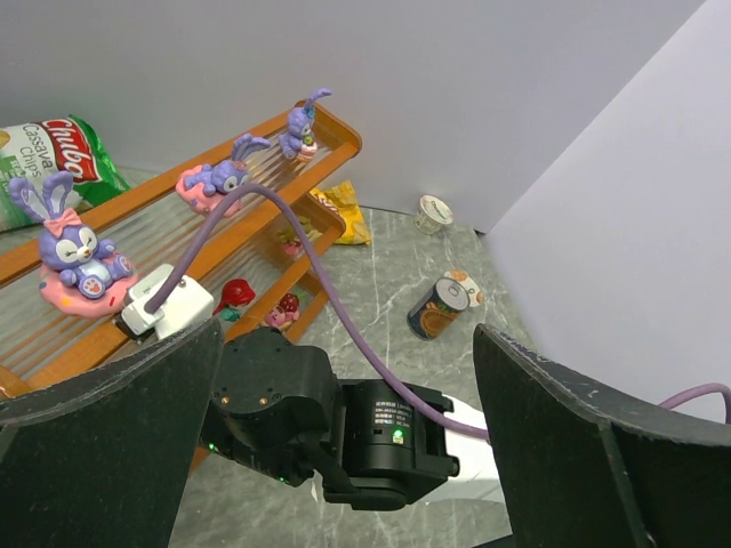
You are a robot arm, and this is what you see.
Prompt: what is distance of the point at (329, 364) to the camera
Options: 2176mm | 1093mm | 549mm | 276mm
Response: 276mm

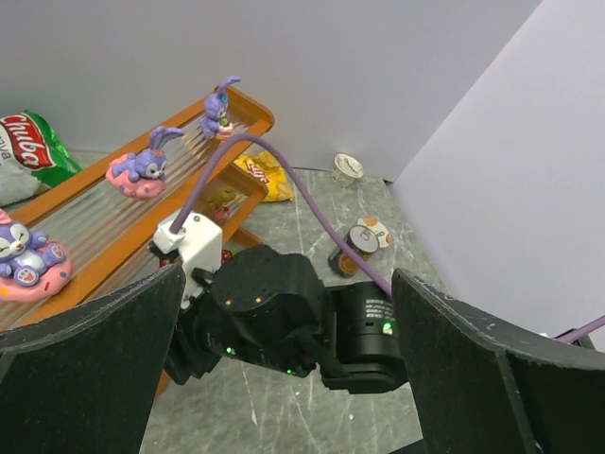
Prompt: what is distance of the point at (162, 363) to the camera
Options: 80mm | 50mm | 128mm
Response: 128mm

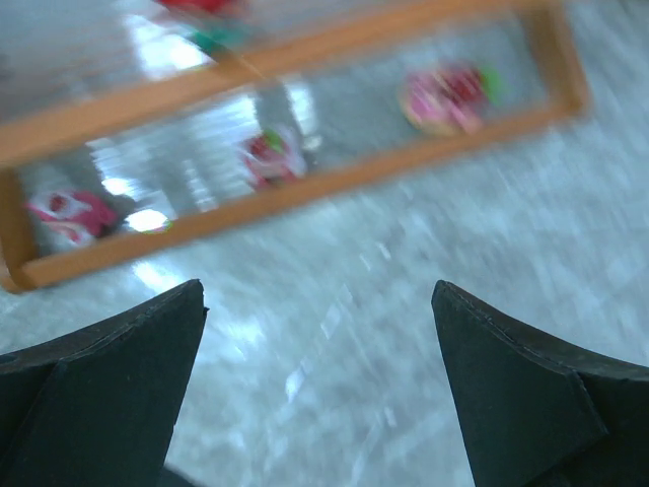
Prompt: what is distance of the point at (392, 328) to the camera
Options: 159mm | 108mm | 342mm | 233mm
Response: 342mm

